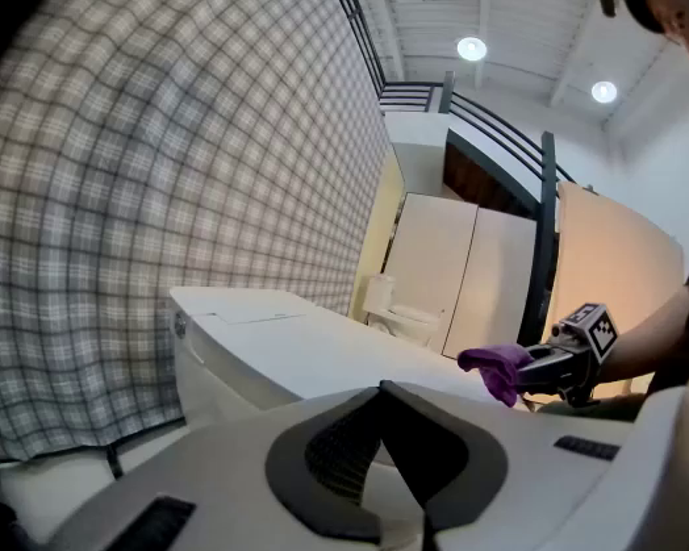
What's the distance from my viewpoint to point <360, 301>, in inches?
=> About 66.9 in from the camera.
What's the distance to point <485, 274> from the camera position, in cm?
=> Maybe 184.9 cm.
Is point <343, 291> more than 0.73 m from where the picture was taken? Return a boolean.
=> True
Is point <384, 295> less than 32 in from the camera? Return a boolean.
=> False
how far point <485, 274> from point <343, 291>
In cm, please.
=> Close to 164.0 cm.
